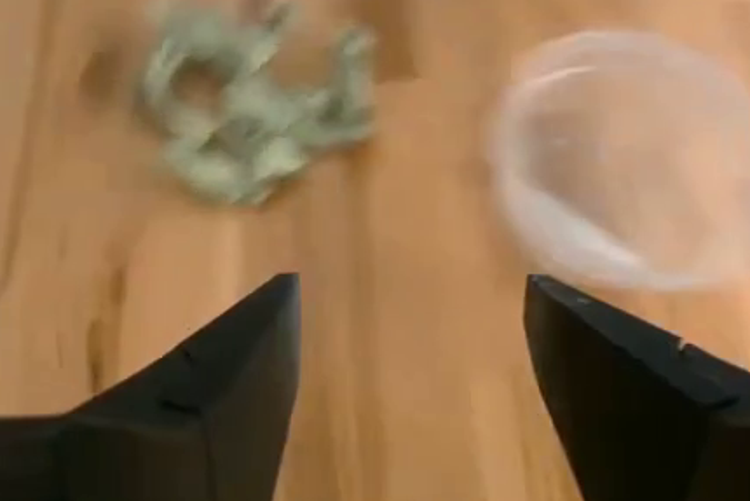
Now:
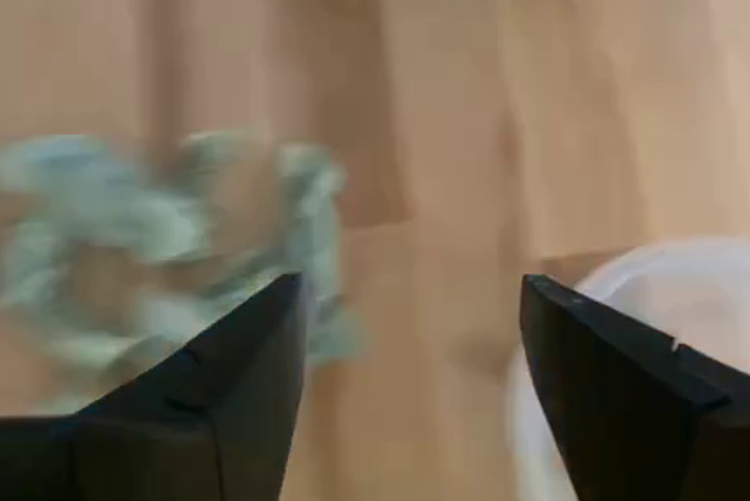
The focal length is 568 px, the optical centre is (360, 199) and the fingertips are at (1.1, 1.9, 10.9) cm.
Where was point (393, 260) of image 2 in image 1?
[409, 97]
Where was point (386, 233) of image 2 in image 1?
[404, 79]
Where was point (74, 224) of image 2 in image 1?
[192, 47]
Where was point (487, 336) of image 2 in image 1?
[479, 159]
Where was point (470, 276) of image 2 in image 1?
[465, 117]
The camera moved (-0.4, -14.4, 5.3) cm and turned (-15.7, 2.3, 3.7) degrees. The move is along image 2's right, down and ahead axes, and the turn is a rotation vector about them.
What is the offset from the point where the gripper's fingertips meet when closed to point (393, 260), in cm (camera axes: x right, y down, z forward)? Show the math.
Match in image 1: (409, 97)
Lens distortion: small
Without the rotation = (409, 97) rotated by (15.7, -2.3, -3.7) degrees = (377, -79)
Disparity in y = -79 - 260 = -339 px
Pixels from centre = -79 - 199 = -278 px
Depth = (focal length * move down - pixels from centre * move ahead) / disparity = (568 * (-14.4) - (-278) * 5.3) / (-339) = (-8179.2 - (-1473.4)) / (-339) = -6705.8 / (-339) = 19.8 cm
Right of the camera = (x - centre x) * depth / focal length = (393 - 360) * 19.8 / 568 = 1.2 cm
Down from the camera = (y - centre y) * depth / focal length = (260 - 199) * 19.8 / 568 = 2.1 cm
Offset = (right, down, depth) - fingertips = (1.2, 2.1, 19.8) - (1.1, 1.9, 10.9) = (0.1, 0.2, 8.9) cm
Would closing now pinch that exact spot? no
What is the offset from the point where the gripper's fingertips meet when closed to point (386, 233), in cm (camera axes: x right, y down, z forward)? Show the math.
Match in image 1: (404, 79)
Lens distortion: small
Without the rotation = (404, 79) rotated by (15.7, -2.3, -3.7) degrees = (370, -100)
Disparity in y = -100 - 233 = -333 px
Pixels from centre = -100 - 199 = -299 px
Depth = (focal length * move down - pixels from centre * move ahead) / disparity = (568 * (-14.4) - (-299) * 5.3) / (-333) = (-8179.2 - (-1584.7)) / (-333) = -6594.5 / (-333) = 19.8 cm
Right of the camera = (x - centre x) * depth / focal length = (386 - 360) * 19.8 / 568 = 0.9 cm
Down from the camera = (y - centre y) * depth / focal length = (233 - 199) * 19.8 / 568 = 1.2 cm
Offset = (right, down, depth) - fingertips = (0.9, 1.2, 19.8) - (1.1, 1.9, 10.9) = (-0.2, -0.7, 8.9) cm
Would closing now pinch that exact spot? no
